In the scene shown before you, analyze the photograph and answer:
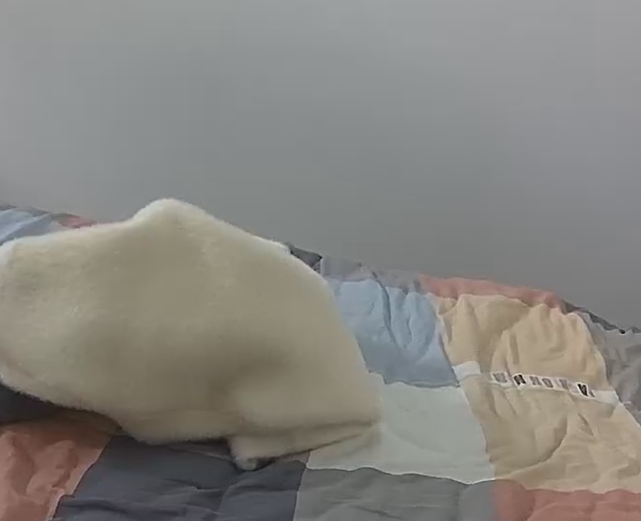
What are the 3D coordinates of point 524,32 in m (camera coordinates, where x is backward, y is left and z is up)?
(-1.739, -0.530, 0.586)

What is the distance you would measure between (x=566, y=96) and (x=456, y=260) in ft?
1.738

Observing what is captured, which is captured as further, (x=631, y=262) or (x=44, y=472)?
(x=631, y=262)

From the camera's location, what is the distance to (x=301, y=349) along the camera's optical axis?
0.493 meters

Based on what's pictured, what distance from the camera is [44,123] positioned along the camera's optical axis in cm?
181.5

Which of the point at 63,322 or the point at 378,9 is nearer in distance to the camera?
the point at 63,322

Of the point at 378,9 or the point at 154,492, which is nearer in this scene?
the point at 154,492

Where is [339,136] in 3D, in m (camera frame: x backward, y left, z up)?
(-1.824, -0.052, 0.315)

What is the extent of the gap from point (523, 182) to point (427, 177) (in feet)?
0.845

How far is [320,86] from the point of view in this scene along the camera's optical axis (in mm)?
1786

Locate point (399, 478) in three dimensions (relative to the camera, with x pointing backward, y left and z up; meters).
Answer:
(-0.472, -0.056, -0.144)

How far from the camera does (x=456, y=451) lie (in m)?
0.521

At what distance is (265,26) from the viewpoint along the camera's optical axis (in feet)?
5.722

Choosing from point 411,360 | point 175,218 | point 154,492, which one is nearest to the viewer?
point 154,492

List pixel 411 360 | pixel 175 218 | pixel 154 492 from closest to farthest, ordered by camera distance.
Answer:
pixel 154 492
pixel 175 218
pixel 411 360

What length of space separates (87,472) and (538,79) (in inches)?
64.37

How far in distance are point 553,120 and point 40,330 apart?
1618 mm

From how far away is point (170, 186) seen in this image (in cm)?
186.4

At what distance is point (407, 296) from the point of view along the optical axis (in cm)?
84.1

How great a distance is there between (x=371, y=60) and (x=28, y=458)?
1.507 metres

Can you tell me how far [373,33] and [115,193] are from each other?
789 mm

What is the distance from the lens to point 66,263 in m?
0.479

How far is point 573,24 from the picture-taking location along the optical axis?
1.728 metres
